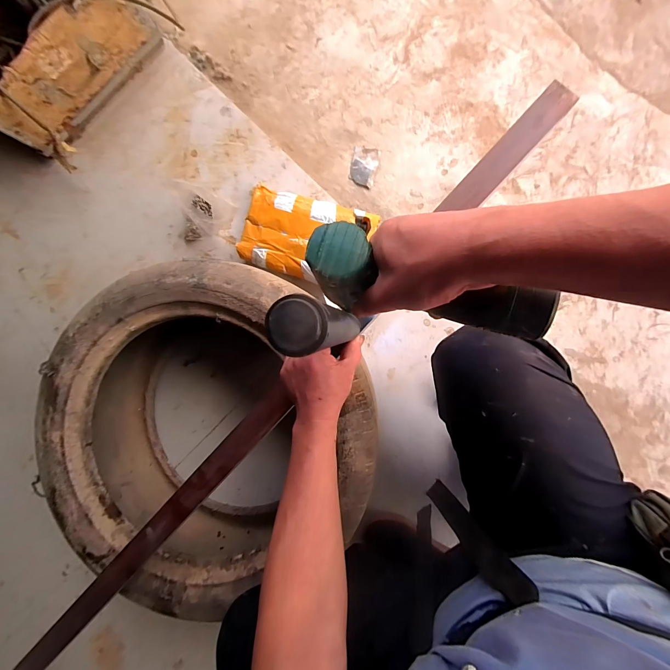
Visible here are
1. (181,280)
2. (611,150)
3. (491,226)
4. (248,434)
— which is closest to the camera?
(491,226)

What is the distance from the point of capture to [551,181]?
0.76 m

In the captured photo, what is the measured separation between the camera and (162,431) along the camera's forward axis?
0.75 metres

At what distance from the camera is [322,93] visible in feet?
2.69

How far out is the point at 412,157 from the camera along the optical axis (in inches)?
31.09

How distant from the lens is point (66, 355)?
21.31 inches

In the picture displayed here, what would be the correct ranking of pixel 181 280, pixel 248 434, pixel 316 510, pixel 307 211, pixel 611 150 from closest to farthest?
pixel 316 510, pixel 248 434, pixel 181 280, pixel 307 211, pixel 611 150

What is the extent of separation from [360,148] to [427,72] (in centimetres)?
25.9

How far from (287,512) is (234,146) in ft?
2.56

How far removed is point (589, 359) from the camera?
73.0 centimetres

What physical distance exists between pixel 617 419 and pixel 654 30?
3.080ft

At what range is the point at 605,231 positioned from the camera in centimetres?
13.8

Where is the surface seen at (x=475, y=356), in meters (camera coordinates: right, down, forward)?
(0.162, 0.024, 0.360)

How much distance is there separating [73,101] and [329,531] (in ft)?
3.45

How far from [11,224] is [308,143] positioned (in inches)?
32.66

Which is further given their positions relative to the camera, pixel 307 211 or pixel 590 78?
pixel 590 78

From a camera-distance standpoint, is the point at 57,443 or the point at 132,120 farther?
the point at 132,120

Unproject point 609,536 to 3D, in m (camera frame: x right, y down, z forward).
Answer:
(0.298, 0.219, 0.339)

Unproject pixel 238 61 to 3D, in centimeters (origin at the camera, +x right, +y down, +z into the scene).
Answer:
(-25.9, -73.1, 83.5)

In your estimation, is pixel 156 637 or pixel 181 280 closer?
pixel 181 280

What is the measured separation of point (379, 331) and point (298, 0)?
91.8 centimetres

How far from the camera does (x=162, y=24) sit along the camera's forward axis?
2.631 ft

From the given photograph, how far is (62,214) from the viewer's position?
765 mm
